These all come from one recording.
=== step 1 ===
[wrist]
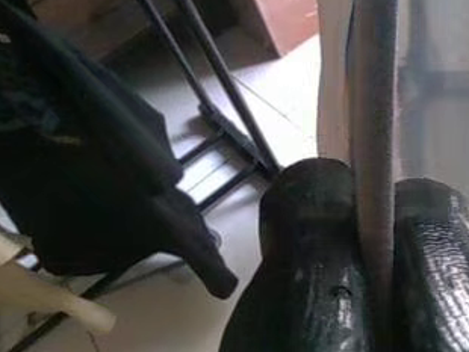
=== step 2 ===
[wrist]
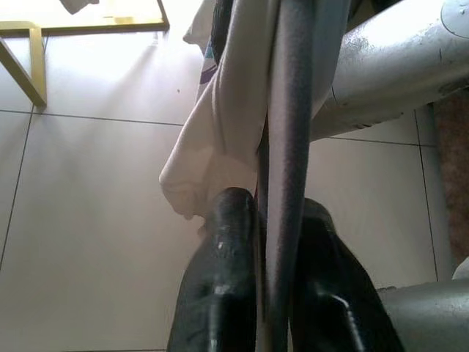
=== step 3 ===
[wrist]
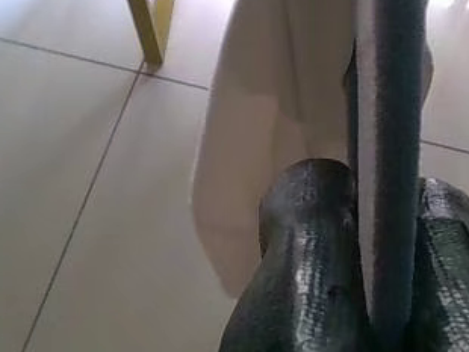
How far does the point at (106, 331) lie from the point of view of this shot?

34.7 inches

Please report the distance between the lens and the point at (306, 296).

2.5 inches

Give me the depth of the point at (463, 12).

40.3 inches

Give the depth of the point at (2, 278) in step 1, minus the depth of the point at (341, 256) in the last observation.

30.1 inches

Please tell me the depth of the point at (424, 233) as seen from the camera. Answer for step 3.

2.7 inches

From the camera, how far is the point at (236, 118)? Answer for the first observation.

54.3 inches

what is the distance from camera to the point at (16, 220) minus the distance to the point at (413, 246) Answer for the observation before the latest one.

-5.1 inches

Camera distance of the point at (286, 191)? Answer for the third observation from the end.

3.1 inches

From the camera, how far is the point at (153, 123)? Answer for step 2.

31.0 inches

